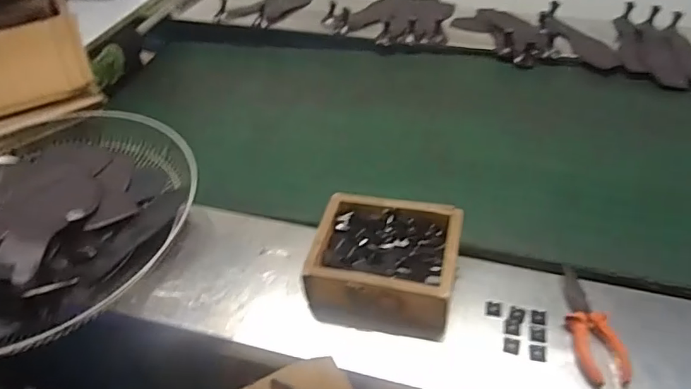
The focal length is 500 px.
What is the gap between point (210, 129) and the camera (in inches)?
38.53

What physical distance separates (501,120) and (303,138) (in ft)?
1.303

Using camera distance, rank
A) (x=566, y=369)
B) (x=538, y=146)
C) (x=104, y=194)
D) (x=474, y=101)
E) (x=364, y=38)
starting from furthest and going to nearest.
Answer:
(x=364, y=38), (x=474, y=101), (x=538, y=146), (x=104, y=194), (x=566, y=369)

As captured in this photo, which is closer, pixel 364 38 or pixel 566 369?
pixel 566 369

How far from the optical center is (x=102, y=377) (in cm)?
128.8

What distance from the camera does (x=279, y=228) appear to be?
2.436 feet

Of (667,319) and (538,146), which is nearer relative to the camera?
(667,319)

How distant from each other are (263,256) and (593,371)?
17.11 inches

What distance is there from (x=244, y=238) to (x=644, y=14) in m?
0.981

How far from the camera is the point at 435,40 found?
1118mm

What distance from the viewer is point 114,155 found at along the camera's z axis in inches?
33.49

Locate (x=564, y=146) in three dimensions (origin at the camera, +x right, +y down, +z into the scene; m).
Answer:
(0.413, -0.090, 0.929)

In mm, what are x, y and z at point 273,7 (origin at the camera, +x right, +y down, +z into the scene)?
(-176, -464, 1248)

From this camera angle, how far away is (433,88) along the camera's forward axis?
3.585 feet

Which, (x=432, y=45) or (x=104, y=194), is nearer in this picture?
(x=104, y=194)

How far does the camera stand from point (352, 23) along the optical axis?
1.179 m

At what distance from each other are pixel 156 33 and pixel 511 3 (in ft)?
4.111

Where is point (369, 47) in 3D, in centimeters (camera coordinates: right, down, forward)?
(5.7, -34.2, 116.0)

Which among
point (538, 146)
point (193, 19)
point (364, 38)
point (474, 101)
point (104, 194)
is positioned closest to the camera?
point (104, 194)

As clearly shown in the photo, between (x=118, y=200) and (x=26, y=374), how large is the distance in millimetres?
658

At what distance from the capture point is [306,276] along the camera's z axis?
0.620 meters

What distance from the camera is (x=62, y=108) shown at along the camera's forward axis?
910mm
